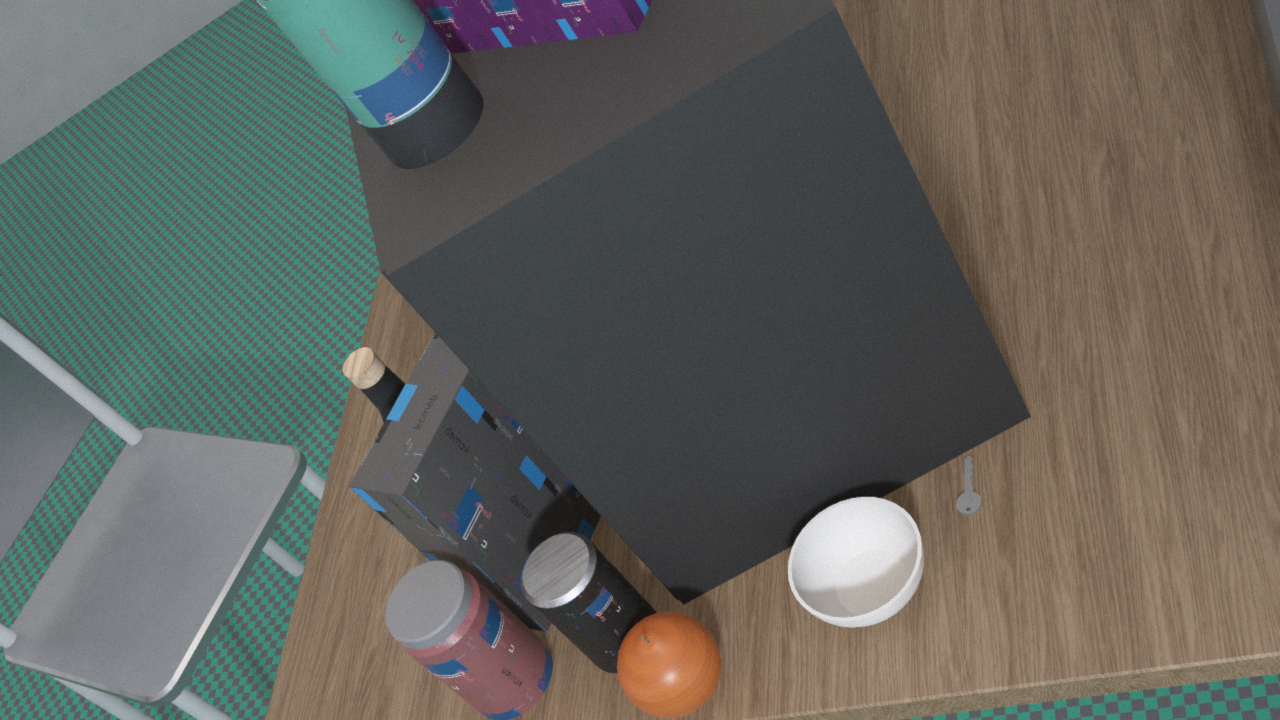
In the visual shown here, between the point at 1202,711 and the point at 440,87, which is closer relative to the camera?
the point at 440,87

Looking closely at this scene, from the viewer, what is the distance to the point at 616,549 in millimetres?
1300

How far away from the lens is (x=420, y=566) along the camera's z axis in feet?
3.901

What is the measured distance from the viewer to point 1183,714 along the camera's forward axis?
1.936 m

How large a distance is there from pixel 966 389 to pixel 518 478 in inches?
14.44

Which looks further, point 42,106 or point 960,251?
point 42,106

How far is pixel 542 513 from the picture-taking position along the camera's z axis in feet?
4.141

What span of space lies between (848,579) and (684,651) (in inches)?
5.70

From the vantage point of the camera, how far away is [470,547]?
1.192 meters

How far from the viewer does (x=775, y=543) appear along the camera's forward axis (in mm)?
1210

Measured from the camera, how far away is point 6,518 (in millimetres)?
2354

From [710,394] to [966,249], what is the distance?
0.361m

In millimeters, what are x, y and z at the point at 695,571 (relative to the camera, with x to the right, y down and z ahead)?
(45, 170, 1207)

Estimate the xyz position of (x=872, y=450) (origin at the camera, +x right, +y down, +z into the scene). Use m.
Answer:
(0.180, 0.070, 1.165)

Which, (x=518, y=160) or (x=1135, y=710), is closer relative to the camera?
(x=518, y=160)

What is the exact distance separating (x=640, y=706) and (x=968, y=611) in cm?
25.6

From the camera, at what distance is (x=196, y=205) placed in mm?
3841

